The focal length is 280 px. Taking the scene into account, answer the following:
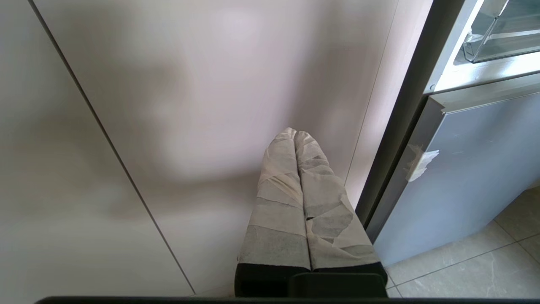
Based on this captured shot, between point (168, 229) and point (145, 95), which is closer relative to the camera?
point (145, 95)

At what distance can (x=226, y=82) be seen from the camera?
0.380 m

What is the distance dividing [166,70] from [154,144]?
119 millimetres

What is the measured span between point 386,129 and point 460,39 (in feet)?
0.737

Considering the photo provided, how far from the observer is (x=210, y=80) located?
14.55 inches

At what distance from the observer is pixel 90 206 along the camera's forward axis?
44.6 centimetres

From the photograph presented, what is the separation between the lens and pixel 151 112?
1.219 ft

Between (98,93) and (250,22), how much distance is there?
0.665 ft

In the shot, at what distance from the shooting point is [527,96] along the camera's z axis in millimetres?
519

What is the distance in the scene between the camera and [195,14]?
0.309 meters

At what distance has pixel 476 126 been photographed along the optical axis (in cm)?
53.0

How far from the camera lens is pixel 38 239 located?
457 mm

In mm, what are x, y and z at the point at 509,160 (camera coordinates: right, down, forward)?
(615, 14, 706)

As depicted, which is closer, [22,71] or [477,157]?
[22,71]

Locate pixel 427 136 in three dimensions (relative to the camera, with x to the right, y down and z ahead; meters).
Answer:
(0.298, -0.035, 0.522)

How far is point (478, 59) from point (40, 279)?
0.917 metres

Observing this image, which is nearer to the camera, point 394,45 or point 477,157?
point 394,45

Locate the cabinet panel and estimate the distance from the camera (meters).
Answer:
[189, 106], 0.385 meters
